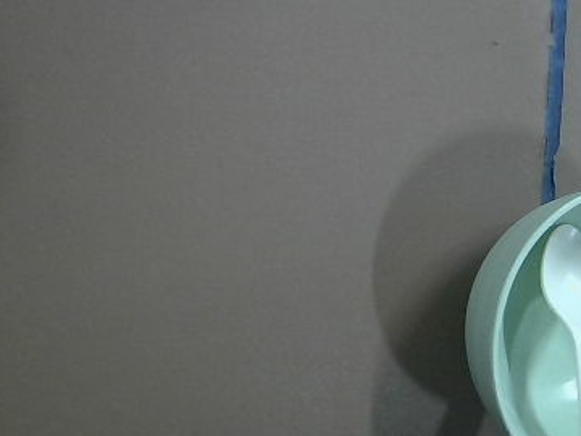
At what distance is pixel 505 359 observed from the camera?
36.3 centimetres

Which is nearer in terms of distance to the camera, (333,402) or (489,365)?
(489,365)

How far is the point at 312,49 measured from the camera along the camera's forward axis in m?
0.32

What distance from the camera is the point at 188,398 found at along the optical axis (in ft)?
1.04

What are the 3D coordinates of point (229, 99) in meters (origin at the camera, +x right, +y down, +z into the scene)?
(-0.025, -0.049, 0.312)

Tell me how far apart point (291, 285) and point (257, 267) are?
0.02 metres

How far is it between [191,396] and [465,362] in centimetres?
13.3

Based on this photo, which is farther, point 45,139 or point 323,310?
point 323,310

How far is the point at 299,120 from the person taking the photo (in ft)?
1.06

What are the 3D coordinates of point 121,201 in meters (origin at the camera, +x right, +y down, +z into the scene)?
(-0.066, -0.007, 0.300)

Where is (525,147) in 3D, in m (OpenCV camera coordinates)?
(0.116, -0.035, 0.365)

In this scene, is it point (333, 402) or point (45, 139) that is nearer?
point (45, 139)

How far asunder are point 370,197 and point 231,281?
2.87 inches

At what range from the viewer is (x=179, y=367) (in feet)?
1.03

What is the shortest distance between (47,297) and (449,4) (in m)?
0.22

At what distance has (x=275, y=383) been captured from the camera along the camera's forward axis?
32.9 cm

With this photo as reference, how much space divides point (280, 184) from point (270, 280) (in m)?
0.04

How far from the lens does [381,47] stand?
1.094 feet

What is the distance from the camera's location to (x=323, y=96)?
0.33 meters

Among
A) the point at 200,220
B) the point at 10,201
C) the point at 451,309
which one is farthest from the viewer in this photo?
the point at 451,309

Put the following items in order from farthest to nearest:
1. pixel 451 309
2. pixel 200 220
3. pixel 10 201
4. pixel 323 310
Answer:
pixel 451 309 > pixel 323 310 > pixel 200 220 > pixel 10 201

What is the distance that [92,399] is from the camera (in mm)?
303

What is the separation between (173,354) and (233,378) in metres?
0.03
